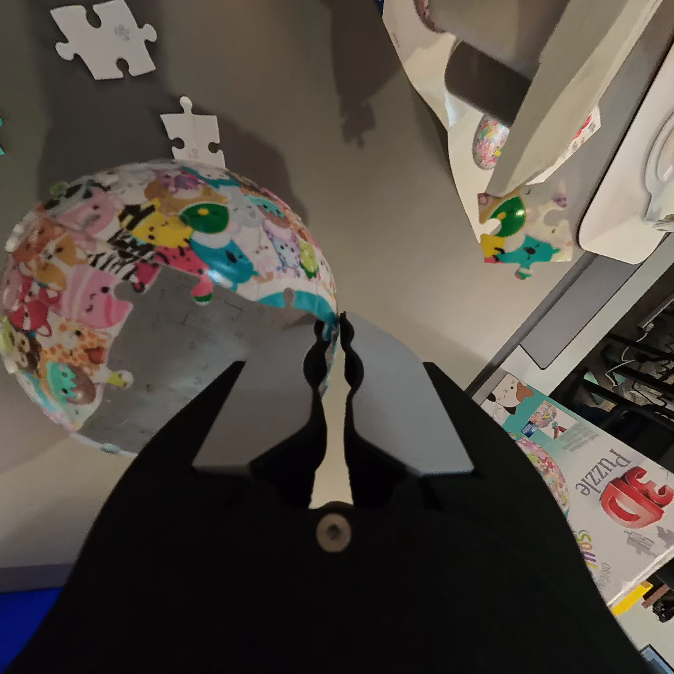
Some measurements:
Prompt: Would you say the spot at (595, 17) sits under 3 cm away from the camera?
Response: No

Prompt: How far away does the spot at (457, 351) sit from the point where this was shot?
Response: 32.3 cm

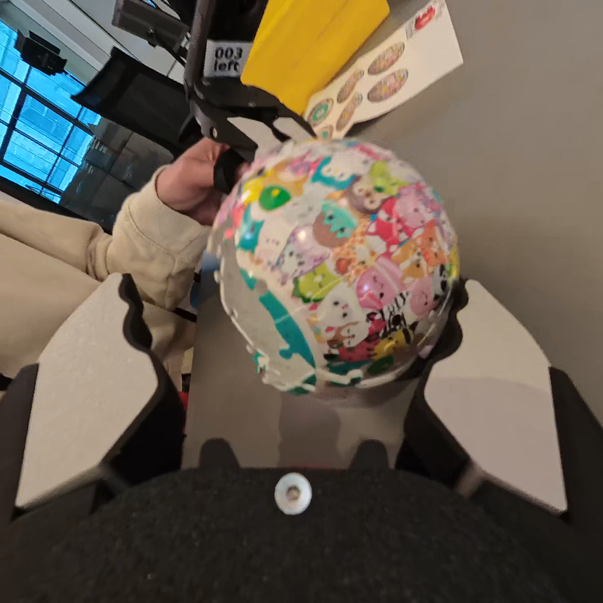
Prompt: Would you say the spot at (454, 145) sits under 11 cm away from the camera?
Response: No

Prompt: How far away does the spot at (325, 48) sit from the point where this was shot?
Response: 39.0 cm

